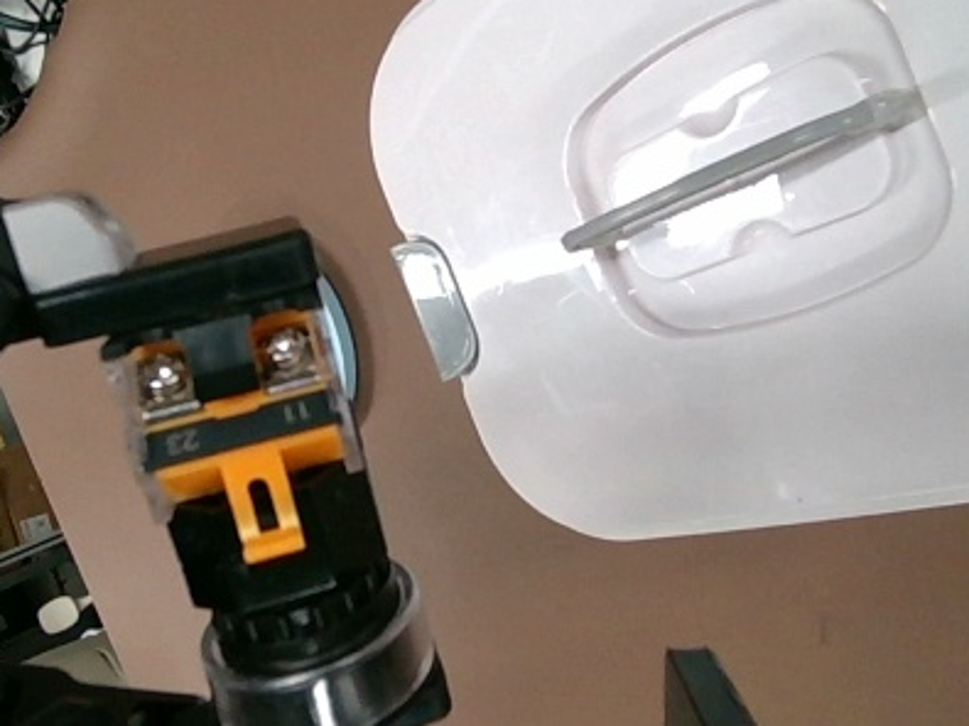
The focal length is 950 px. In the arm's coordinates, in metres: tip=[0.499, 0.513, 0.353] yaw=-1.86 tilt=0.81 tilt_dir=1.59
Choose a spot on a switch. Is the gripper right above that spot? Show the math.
Switch: at (261, 481)
Where the gripper would land: (862, 352)
Gap right in the picture ≈ -0.038 m
Gap up in the picture ≈ 0.021 m, after correcting for the viewing angle (in raw pixels, the point is below the landing spot)
Picture right, in the arm's axes = (cos(yaw), sin(yaw)) = (cos(-1.86), sin(-1.86)) = (-0.285, -0.958)
Picture up, in the arm's axes = (-sin(yaw), cos(yaw)) = (0.958, -0.285)
Move = gap right × picture right + gap up × picture up = -0.038 × (-0.285, -0.958) + 0.021 × (0.958, -0.285) = (0.031, 0.030) m
Goal = tip + move = (0.499, 0.513) + (0.031, 0.030) = (0.530, 0.543) m
Length of the move = √(0.031² + 0.030²) = 0.043 m
Lined up (within 0.02 m)? 0.043 ≥ 0.02, so no
